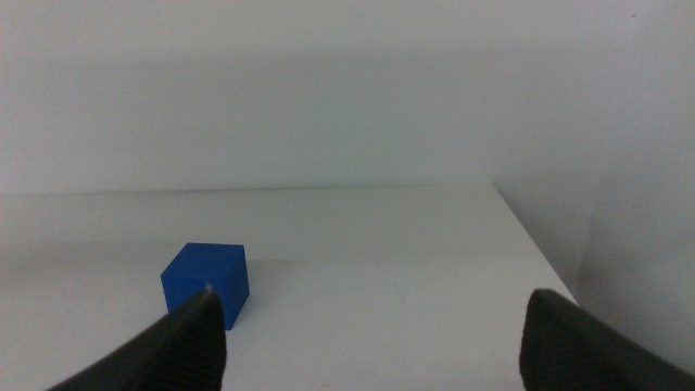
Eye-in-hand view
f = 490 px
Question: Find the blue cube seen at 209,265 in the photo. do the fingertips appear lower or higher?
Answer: lower

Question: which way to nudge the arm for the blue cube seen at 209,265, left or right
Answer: left

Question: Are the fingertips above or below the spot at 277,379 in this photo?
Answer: above

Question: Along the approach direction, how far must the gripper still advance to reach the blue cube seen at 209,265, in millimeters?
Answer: 248

